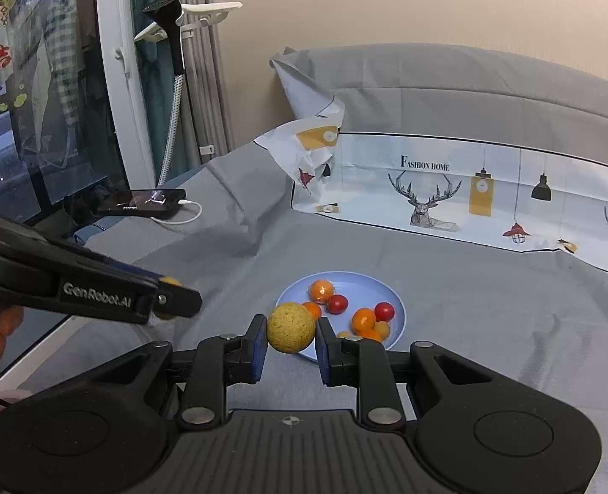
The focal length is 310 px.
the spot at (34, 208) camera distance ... 52.4 in.
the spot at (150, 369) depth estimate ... 2.8 in.
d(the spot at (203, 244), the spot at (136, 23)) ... 36.4 in.
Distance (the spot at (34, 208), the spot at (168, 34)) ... 54.2 in.
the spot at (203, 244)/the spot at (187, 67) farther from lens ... The spot at (187, 67).
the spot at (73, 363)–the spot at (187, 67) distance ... 34.2 in.
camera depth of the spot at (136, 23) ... 30.8 in.
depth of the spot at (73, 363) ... 11.9 in.
